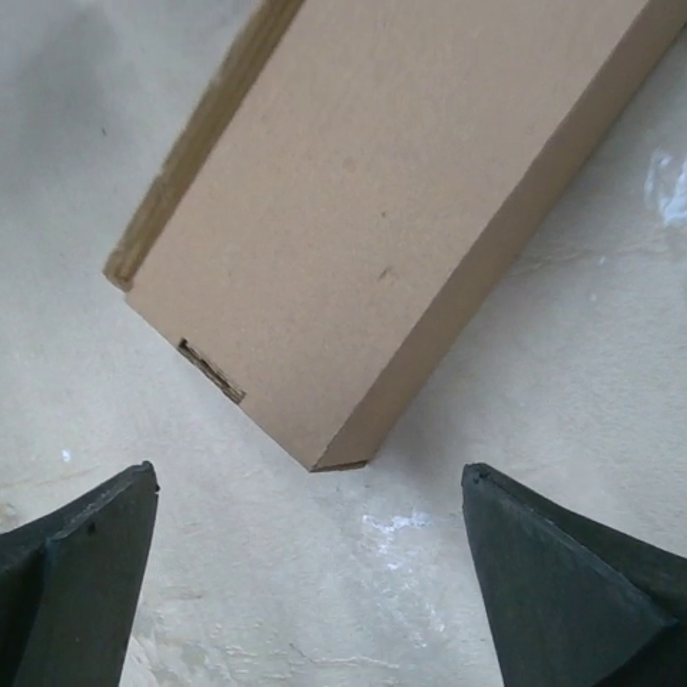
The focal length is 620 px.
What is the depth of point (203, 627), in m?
0.245
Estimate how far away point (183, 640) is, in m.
0.248
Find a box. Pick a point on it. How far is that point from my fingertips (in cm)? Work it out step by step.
Where the fingertips would meet: pixel (309, 462), depth ~ 14.8 cm
Box: pixel (401, 120), depth ~ 17.4 cm
Forward = object depth - fingertip depth = 17.4 - 14.8 = 2.6 cm
Right of the fingertips ~ 2.5 cm
Down from the fingertips ~ -9.1 cm
Total distance = sqrt(forward**2 + right**2 + down**2) = sqrt(2.6**2 + 2.5**2 + (-9.1)**2) = 9.8 cm
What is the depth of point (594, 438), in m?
0.193
